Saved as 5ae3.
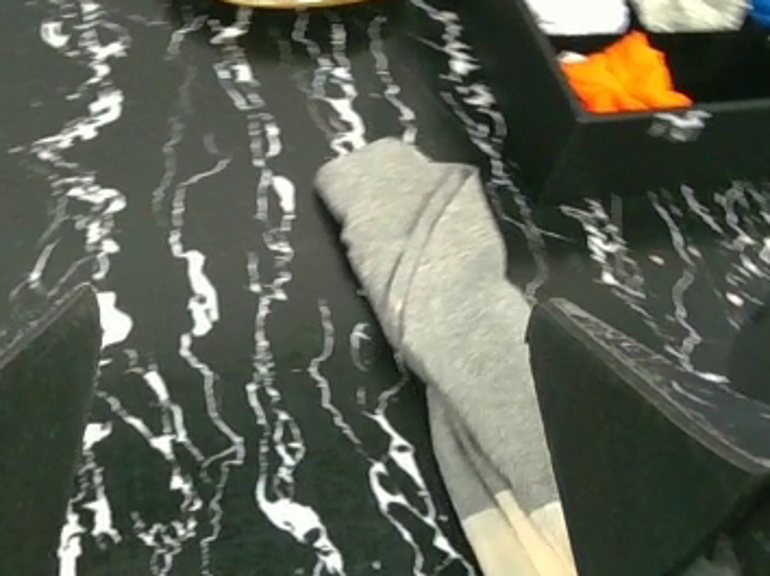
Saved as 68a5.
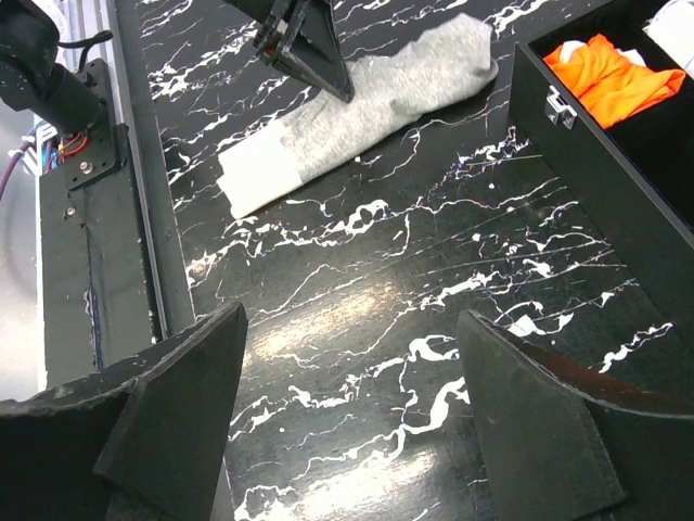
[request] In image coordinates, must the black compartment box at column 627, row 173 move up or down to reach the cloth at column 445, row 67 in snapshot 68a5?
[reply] Up
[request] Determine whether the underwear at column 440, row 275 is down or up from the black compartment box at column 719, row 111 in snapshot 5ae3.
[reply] Down
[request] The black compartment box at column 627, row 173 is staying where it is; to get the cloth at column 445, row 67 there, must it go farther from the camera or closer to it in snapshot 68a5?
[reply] Closer
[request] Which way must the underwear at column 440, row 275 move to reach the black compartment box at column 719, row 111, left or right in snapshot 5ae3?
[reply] Right
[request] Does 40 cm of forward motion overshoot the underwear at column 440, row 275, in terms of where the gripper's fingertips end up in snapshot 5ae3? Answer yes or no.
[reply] Yes
